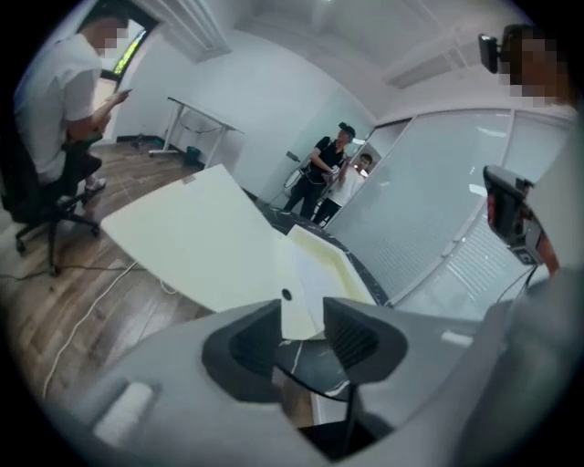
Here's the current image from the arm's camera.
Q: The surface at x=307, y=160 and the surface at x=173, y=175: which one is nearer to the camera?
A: the surface at x=173, y=175
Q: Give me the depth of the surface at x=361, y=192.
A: 1.34 m
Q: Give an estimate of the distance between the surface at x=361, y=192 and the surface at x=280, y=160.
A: 1.36 m
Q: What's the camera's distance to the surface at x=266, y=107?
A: 1.61 m
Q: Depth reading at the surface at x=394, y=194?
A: 0.95 m
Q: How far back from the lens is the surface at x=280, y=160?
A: 2.02 m
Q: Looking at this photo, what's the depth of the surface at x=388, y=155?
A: 1.22 m
